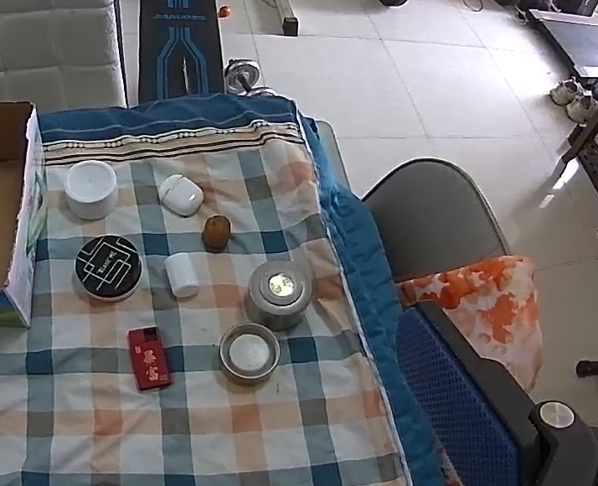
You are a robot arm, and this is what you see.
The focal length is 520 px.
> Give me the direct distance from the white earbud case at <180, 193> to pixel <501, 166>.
160.5 centimeters
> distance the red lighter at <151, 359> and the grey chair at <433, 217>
38.7 centimeters
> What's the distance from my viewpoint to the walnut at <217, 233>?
59.8 centimeters
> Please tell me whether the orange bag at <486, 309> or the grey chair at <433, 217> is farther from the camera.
The grey chair
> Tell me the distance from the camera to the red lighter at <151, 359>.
51.9 centimeters
